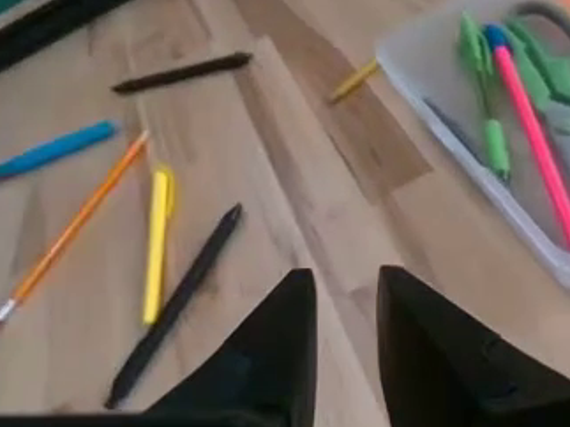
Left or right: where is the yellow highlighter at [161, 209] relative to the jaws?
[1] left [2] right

[1] left

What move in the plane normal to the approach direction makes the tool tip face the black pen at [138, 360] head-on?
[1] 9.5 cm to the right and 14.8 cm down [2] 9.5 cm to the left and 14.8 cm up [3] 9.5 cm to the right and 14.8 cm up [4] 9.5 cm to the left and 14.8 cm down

[4] 9.5 cm to the left and 14.8 cm down

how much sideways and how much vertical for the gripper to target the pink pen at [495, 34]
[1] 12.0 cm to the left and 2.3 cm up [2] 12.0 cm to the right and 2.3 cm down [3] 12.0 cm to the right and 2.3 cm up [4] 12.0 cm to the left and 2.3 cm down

[3] 12.0 cm to the right and 2.3 cm up

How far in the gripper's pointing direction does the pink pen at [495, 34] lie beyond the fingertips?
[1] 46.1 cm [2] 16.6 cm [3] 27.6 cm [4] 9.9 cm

[3] 27.6 cm

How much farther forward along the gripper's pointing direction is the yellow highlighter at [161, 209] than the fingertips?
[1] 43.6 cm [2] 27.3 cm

[2] 27.3 cm

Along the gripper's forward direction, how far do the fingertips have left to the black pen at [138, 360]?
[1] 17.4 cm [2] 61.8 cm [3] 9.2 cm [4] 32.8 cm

[1] 17.4 cm

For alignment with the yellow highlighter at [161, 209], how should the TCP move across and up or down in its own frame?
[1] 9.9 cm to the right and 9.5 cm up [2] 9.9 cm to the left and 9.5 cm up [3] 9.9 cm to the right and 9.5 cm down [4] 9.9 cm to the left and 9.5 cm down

[4] 9.9 cm to the left and 9.5 cm down

